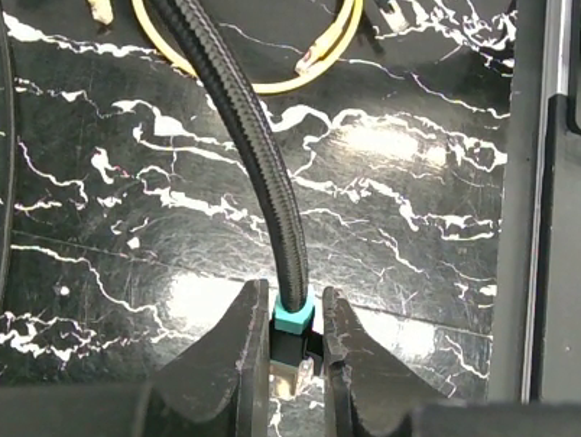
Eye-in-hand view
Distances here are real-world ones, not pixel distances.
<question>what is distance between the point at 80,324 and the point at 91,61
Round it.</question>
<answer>17 centimetres</answer>
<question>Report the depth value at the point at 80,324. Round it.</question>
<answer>33 centimetres</answer>
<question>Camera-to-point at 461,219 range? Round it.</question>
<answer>42 centimetres</answer>
